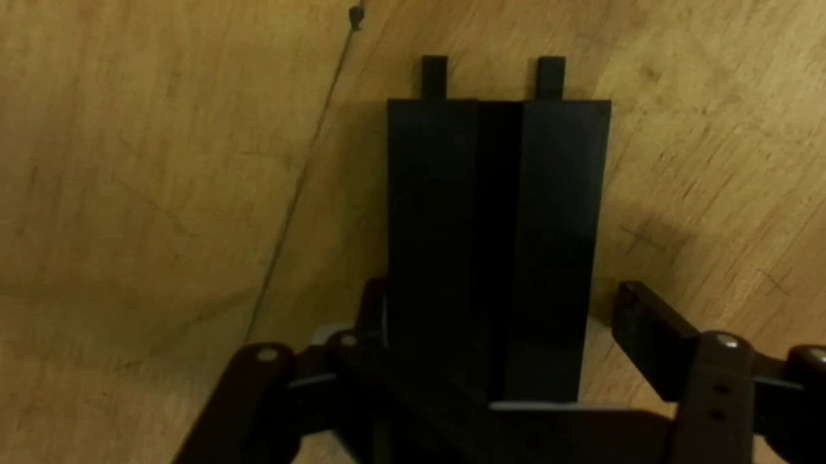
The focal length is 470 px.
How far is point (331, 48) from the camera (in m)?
0.142
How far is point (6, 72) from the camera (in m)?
0.140
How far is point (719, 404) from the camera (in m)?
0.088
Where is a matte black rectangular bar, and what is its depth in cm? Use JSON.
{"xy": [563, 124], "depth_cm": 13.7}
